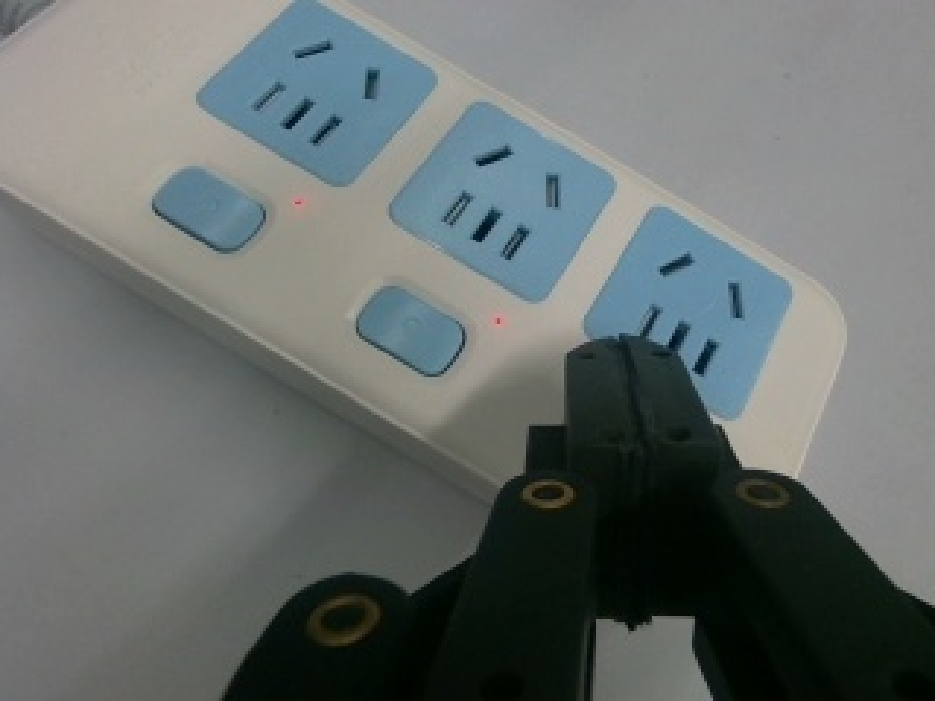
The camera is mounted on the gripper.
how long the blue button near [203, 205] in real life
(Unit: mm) My estimate is 18 millimeters.
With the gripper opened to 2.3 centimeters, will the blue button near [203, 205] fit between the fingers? yep
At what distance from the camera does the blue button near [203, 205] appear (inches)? 4.4 inches.
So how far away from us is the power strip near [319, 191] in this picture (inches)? The camera is 4.6 inches from the power strip near [319, 191].
